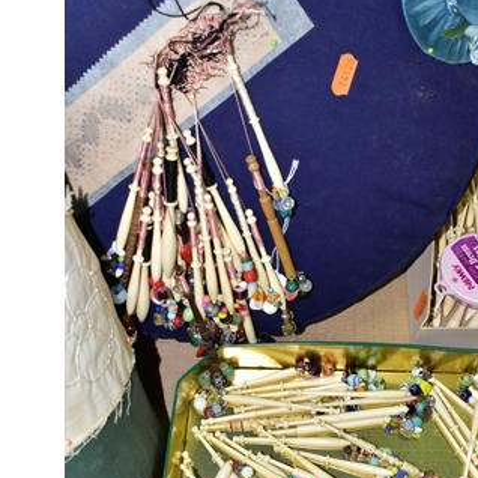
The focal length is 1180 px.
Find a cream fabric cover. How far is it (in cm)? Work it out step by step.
Location: (89, 344)
Opposite edges: (68, 206), (95, 435)
Size in the image = √((95 - 68)² + (435 - 206)²) = 231 px
Physical size ≈ 14.1 cm
Depth = focal length × physical size / size in the image = 1180 × 14.1 / 231 = 72.0 cm
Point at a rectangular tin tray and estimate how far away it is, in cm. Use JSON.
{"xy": [402, 445], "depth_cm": 90.7}
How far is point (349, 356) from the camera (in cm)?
90.4
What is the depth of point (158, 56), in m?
0.757
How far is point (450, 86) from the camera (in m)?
0.802
